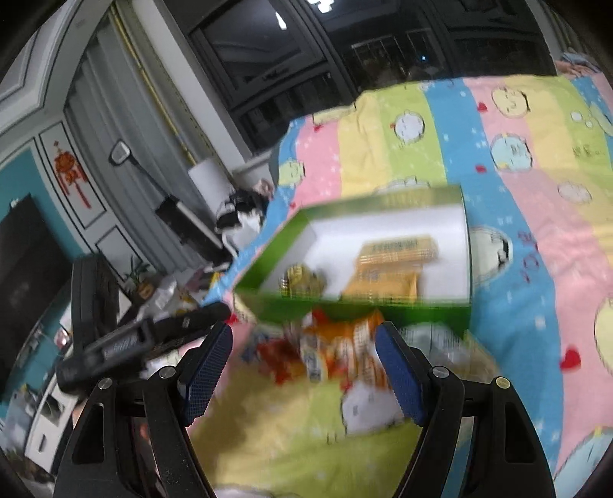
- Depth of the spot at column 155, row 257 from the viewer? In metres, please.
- 2.010 metres
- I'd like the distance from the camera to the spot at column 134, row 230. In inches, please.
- 72.5 inches
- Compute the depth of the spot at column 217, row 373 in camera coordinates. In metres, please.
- 0.090 metres
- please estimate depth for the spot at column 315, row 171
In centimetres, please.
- 57.4 centimetres
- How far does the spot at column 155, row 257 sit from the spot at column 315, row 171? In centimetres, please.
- 208.0 centimetres
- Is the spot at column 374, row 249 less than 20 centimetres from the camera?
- no
